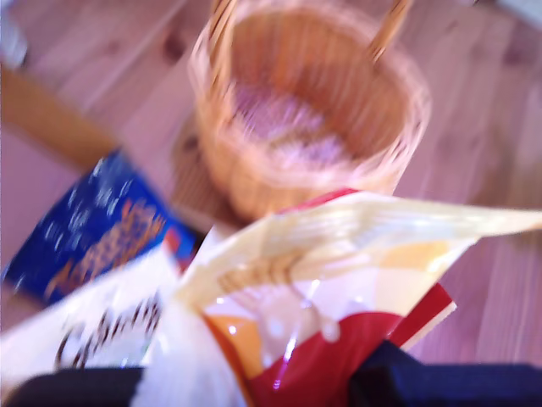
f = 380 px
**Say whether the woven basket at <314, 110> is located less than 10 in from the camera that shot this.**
no

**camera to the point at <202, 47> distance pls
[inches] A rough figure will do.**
Maybe 13 in.

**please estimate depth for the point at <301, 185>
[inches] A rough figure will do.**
Its depth is about 11 in.

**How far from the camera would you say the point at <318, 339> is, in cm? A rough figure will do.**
Maybe 8 cm.

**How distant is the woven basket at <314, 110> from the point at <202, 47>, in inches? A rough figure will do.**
Looks like 6 in.

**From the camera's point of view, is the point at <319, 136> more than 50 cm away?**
no

